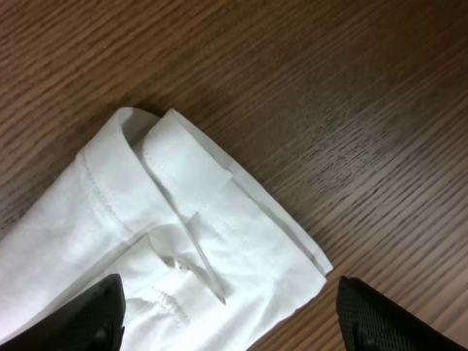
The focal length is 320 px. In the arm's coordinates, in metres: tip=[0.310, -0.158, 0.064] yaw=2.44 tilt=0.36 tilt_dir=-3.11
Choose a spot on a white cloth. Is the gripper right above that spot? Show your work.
White cloth: pixel (155, 214)
Where the gripper would land: (200, 216)
Gap right in the image ≈ -0.022 m
Gap up in the image ≈ 0.005 m
Image right, in the arm's axes = (cos(yaw), sin(yaw)) = (cos(2.44), sin(2.44)) = (-0.764, 0.645)
Image up, in the arm's axes = (-sin(yaw), cos(yaw)) = (-0.645, -0.764)
Move = gap right * image right + gap up * image up = -0.022 * (-0.764, 0.645) + 0.005 * (-0.645, -0.764) = (0.014, -0.018) m
New position = tip + move = (0.310, -0.158) + (0.014, -0.018) = (0.324, -0.176) m
Length of the move = sqrt(0.014^2 + (-0.018)^2) = 0.023 m
Lined up (within 0.02 m)? 0.023 >= 0.02, so no
